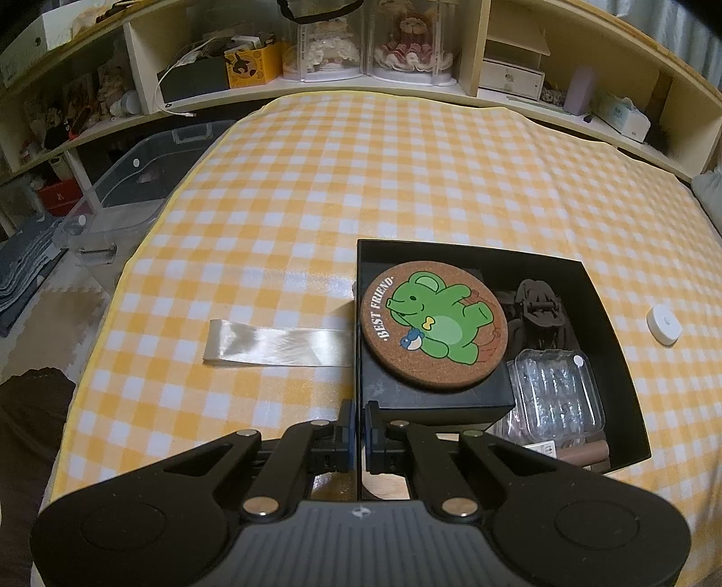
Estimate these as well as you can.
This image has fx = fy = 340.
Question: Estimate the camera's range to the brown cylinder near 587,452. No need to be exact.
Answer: 19cm

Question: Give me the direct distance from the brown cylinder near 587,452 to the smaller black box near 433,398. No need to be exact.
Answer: 13cm

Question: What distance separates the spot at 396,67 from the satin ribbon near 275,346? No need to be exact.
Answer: 63cm

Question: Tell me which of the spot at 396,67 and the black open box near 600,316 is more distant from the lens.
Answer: the spot at 396,67

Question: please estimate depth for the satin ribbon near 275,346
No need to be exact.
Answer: 25cm

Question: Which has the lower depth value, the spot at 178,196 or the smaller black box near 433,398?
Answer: the smaller black box near 433,398

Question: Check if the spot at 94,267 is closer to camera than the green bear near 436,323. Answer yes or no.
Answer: no

